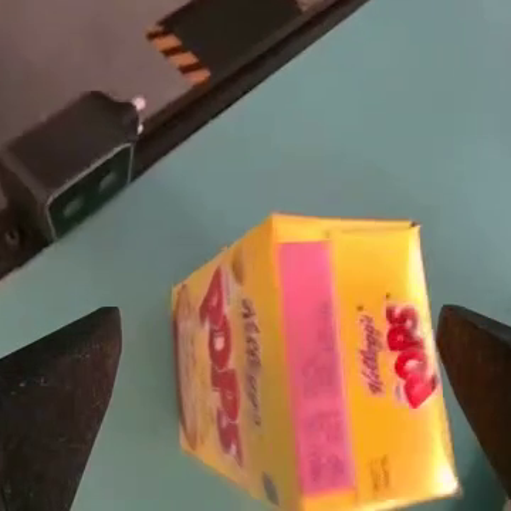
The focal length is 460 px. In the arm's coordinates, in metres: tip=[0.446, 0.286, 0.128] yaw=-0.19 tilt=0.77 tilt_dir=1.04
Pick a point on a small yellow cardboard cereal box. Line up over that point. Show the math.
Small yellow cardboard cereal box: pixel (314, 361)
Where the gripper would land: (295, 336)
Gap right in the picture ≈ -0.003 m
Gap up in the picture ≈ -0.008 m
Picture right, in the arm's axes = (cos(yaw), sin(yaw)) = (cos(-0.19), sin(-0.19)) = (0.982, -0.189)
Picture up, in the arm's axes = (-sin(yaw), cos(yaw)) = (0.189, 0.982)
Move = gap right * picture right + gap up * picture up = -0.003 * (0.982, -0.189) + (-0.008) * (0.189, 0.982) = (-0.004, -0.007) m
New position = tip + move = (0.446, 0.286) + (-0.004, -0.007) = (0.442, 0.279) m
Distance to move = sqrt((-0.004)^2 + (-0.007)^2) = 0.008 m
Lined up already (within 0.02 m)? 0.008 < 0.02, so yes
